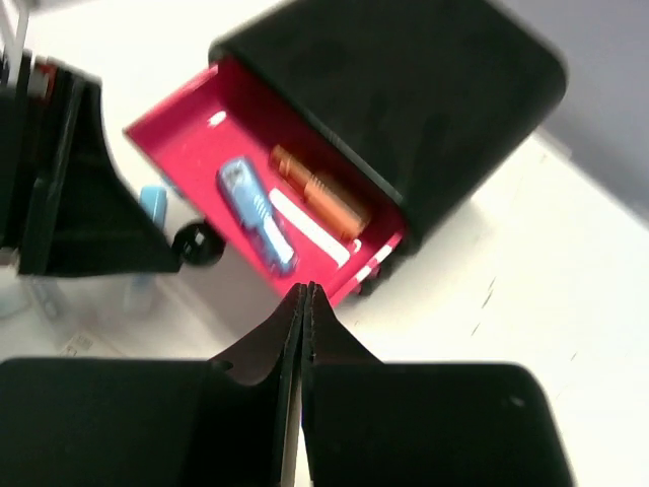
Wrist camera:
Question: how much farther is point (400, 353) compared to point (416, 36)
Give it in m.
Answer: 0.11 metres

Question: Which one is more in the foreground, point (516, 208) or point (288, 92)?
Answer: point (288, 92)

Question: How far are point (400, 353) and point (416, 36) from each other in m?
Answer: 0.27 metres

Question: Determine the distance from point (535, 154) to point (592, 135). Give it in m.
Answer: 0.08 metres

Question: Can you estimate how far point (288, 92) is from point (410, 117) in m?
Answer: 0.08 metres

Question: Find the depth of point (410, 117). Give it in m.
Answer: 0.25 metres

